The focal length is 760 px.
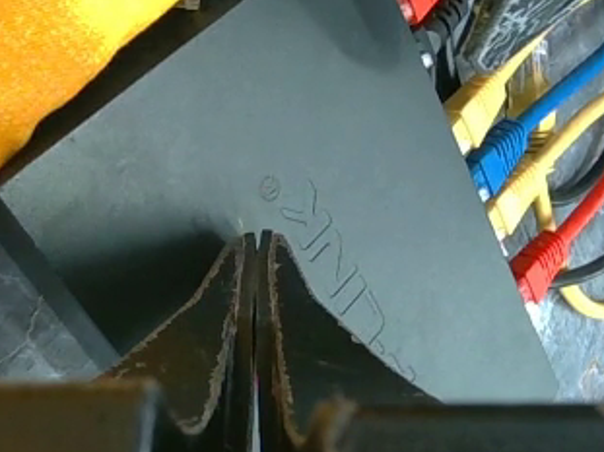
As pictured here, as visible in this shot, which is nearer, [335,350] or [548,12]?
[335,350]

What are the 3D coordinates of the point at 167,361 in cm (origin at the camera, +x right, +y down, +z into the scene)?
(-1.5, 1.5, 8.7)

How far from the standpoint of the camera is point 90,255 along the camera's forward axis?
0.438 ft

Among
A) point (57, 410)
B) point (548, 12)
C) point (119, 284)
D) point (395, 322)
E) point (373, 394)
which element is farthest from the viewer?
point (395, 322)

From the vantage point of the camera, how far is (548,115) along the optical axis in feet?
0.804

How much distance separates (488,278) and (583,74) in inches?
3.31

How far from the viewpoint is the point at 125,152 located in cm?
13.5

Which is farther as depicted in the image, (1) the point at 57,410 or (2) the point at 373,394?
(2) the point at 373,394

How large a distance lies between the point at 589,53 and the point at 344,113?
0.152 meters

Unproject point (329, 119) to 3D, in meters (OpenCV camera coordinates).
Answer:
(0.006, -0.023, 0.165)

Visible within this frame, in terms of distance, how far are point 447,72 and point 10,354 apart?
146mm

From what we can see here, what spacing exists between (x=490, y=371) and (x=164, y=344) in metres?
0.144

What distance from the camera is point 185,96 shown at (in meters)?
0.141

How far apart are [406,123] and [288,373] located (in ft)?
0.354

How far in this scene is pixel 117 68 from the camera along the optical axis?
0.140 meters

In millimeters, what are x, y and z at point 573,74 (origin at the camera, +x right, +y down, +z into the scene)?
(87, -49, 243)

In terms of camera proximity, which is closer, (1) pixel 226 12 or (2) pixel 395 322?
(1) pixel 226 12

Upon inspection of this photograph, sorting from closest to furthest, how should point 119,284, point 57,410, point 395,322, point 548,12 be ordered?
1. point 57,410
2. point 119,284
3. point 548,12
4. point 395,322

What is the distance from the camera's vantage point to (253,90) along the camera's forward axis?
5.94 inches

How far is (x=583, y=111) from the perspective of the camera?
0.819 feet

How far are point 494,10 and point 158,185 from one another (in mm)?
75

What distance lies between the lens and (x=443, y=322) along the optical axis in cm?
20.1

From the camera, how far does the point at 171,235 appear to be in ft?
0.471
